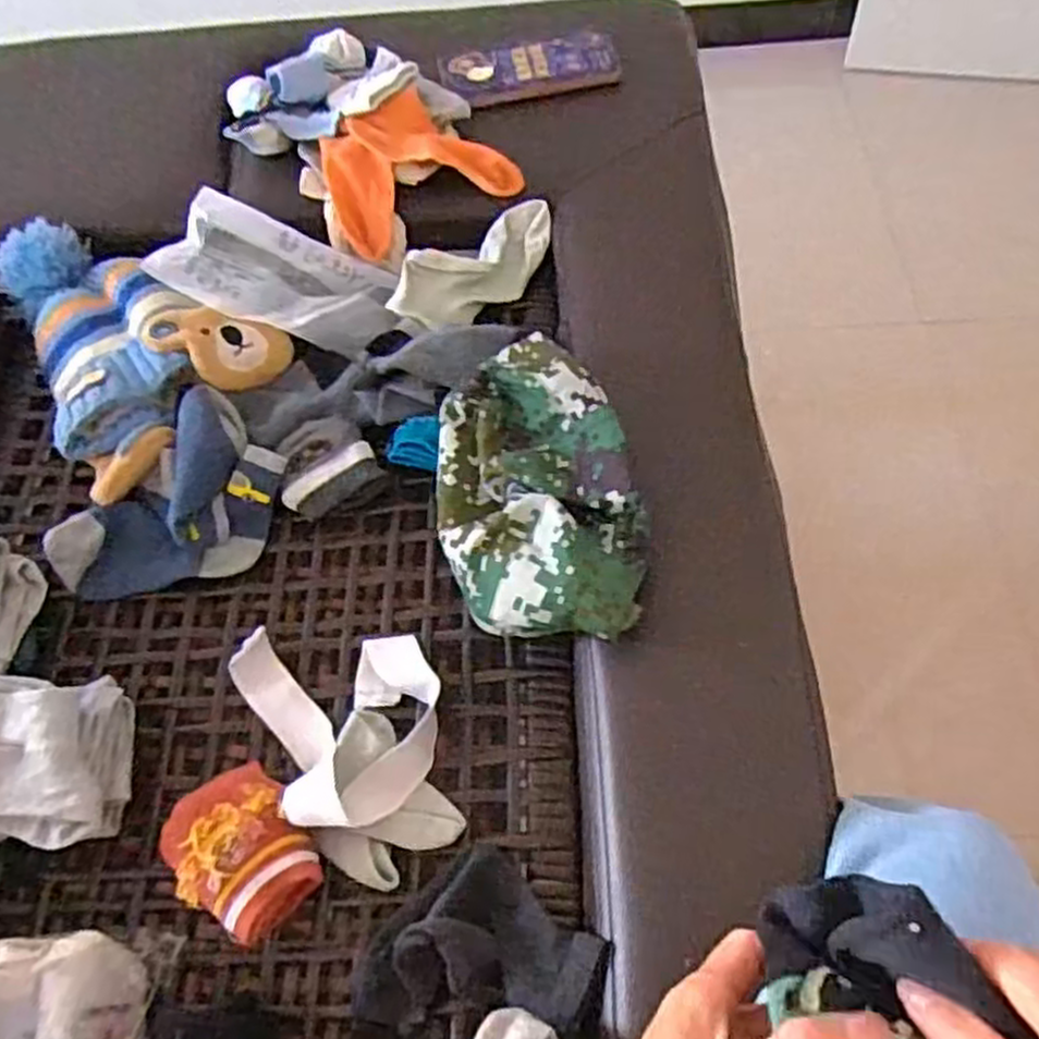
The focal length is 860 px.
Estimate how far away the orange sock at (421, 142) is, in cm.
75.3
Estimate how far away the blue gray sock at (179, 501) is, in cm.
64.2
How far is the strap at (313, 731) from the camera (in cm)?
56.6
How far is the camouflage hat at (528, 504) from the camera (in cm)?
57.3
